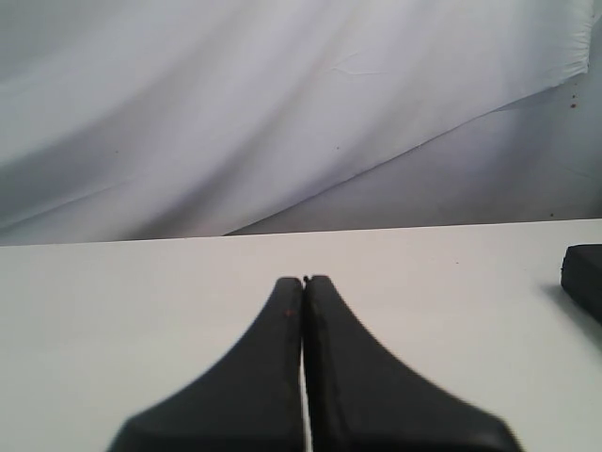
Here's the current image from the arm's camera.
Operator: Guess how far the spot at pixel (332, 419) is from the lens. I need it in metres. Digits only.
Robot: 0.060
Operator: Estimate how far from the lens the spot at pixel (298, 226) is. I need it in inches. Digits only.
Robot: 37.0
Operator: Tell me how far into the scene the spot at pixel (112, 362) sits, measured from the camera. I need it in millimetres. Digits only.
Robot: 435
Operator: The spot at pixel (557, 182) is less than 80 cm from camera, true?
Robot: No.
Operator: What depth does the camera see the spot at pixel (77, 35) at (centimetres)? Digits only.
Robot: 77.4
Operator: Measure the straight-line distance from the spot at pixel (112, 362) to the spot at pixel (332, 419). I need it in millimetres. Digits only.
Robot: 432
